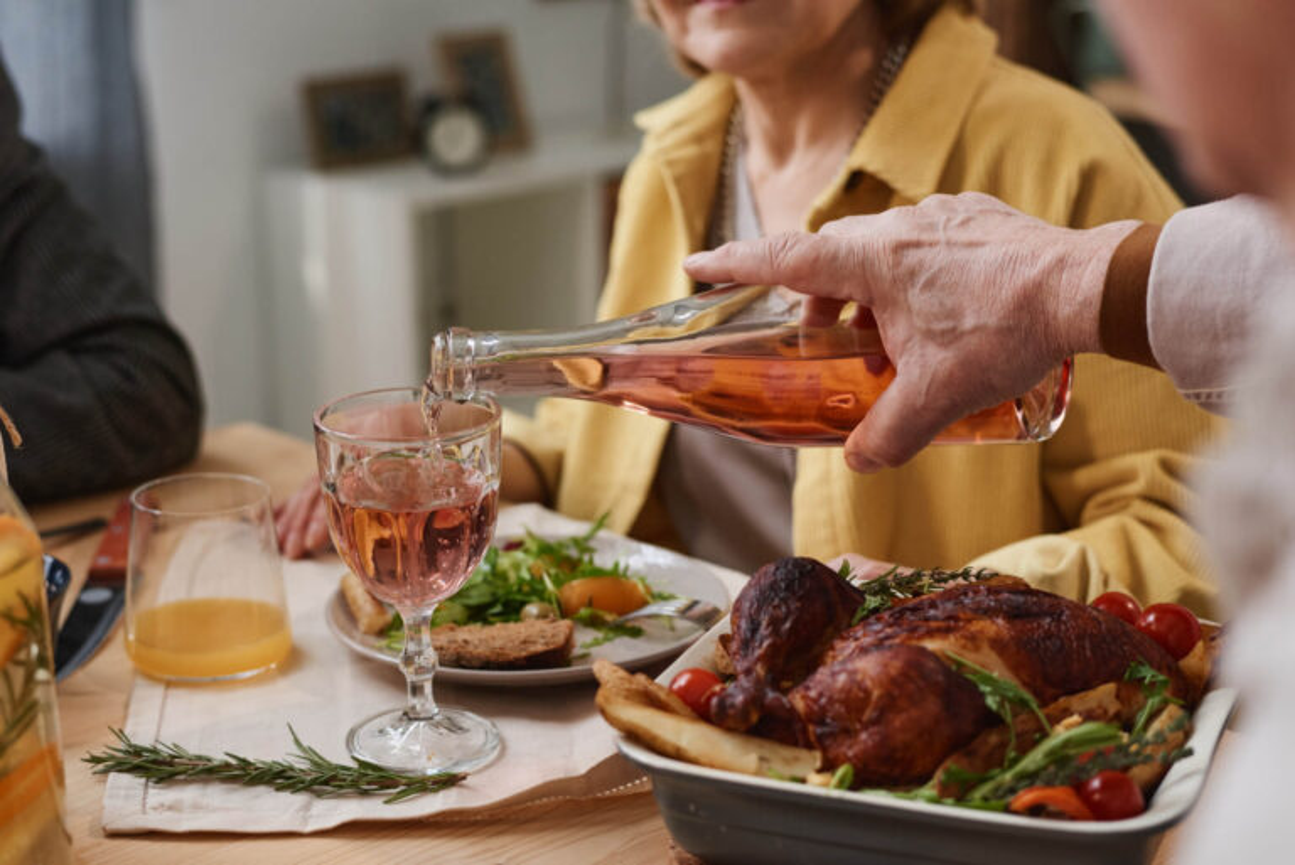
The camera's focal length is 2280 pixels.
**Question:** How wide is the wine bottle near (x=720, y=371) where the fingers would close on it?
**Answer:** 7.2 centimetres wide.

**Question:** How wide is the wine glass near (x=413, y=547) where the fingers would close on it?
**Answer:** 7.0 centimetres wide.

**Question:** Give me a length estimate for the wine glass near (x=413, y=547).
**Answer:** About 18.1 centimetres.

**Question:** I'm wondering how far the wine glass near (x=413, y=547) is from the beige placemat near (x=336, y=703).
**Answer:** Just about 12.8 centimetres.

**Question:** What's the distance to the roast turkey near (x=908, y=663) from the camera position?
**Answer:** It's about 91.2 centimetres away.

